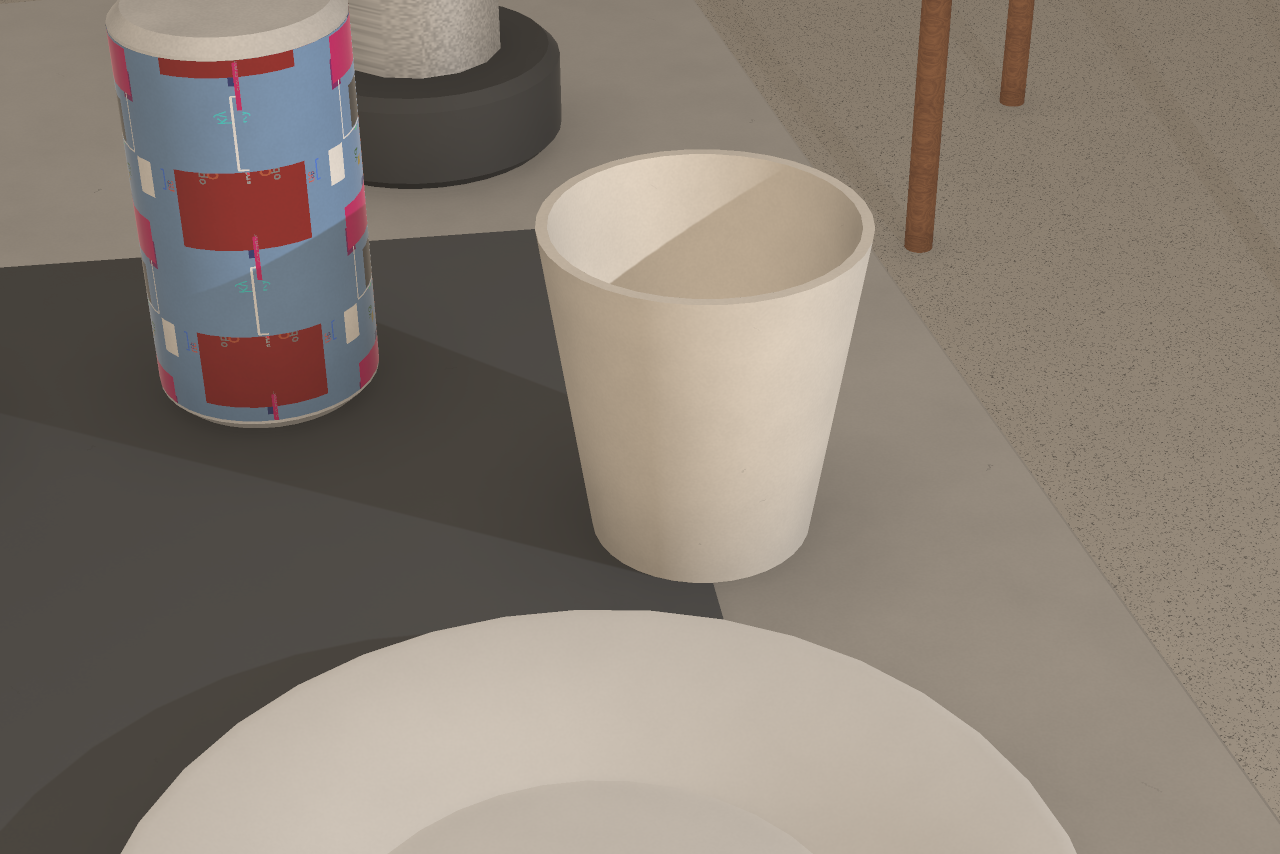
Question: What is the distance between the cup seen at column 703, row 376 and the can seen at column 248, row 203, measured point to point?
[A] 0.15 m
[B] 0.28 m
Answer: A

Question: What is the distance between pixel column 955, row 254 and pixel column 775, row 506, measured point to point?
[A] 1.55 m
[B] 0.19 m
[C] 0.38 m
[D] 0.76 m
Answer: A

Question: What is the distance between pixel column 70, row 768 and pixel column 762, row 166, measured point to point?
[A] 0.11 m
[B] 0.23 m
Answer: B

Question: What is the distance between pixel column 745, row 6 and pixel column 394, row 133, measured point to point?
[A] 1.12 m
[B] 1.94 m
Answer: B

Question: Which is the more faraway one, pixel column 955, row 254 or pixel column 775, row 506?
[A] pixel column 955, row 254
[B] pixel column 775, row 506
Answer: A

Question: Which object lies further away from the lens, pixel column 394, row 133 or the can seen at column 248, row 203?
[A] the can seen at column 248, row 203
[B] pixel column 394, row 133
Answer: B

